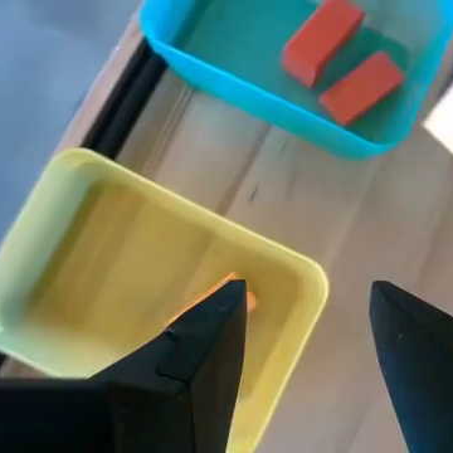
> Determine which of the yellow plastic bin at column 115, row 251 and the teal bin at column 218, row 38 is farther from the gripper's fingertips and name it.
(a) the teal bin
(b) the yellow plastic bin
a
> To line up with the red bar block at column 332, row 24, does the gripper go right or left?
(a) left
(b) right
b
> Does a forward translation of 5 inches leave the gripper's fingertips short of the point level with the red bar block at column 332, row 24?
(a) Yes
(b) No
a
